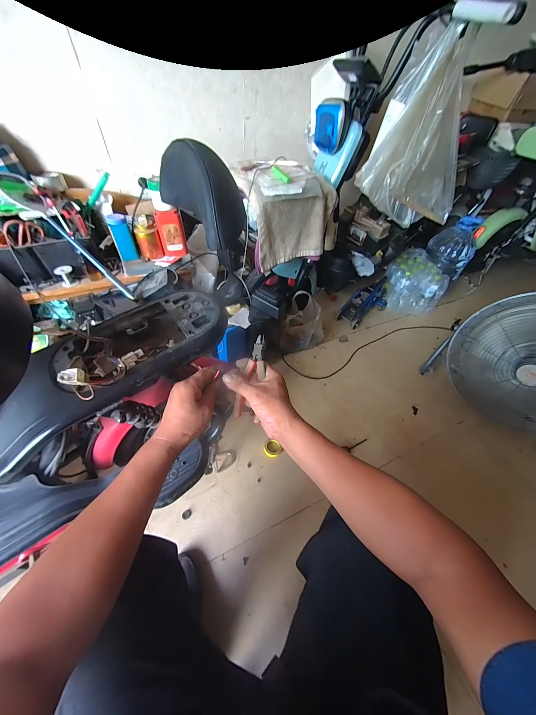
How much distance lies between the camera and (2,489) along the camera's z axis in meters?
0.476

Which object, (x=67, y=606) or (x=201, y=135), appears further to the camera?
(x=201, y=135)

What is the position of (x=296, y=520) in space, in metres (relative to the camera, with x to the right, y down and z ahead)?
(0.083, 0.482, 0.760)

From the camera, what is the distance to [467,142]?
4.028ft

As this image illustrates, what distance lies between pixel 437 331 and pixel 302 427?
133.9 centimetres

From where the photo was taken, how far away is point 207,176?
12.08 inches

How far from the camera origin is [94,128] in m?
0.849

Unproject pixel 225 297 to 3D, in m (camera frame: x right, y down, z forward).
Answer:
(-0.087, -0.124, 0.525)

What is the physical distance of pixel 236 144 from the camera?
1042mm

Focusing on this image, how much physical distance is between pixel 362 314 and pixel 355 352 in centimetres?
21.5

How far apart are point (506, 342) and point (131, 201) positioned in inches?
55.53

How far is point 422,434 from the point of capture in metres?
1.002

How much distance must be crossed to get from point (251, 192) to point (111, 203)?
0.545 meters

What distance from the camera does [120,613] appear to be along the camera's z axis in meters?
0.310

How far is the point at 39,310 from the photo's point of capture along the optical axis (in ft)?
2.963

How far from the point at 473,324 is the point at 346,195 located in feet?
2.465

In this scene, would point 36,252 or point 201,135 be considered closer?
point 36,252

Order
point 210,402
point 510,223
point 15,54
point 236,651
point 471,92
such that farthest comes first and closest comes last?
point 510,223
point 471,92
point 15,54
point 236,651
point 210,402

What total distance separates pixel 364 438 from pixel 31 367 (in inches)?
37.74

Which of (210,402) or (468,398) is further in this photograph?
(468,398)

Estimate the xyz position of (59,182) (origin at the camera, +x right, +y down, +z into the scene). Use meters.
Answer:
(-0.708, -0.595, 0.870)

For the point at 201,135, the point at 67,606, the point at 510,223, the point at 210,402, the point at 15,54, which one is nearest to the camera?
the point at 67,606

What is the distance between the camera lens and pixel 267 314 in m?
0.936
